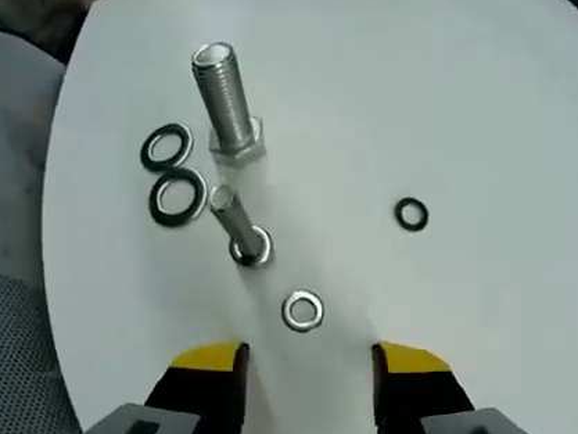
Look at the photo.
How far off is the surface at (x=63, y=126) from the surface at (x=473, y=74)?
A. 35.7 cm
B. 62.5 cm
A

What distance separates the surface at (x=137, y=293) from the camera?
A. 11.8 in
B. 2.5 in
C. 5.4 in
C

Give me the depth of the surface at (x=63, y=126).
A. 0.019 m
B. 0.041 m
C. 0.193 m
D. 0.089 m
C

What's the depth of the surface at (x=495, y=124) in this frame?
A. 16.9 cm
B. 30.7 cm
A

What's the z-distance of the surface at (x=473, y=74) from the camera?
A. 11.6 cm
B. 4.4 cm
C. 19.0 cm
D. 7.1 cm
C

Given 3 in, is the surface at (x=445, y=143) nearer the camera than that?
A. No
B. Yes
A

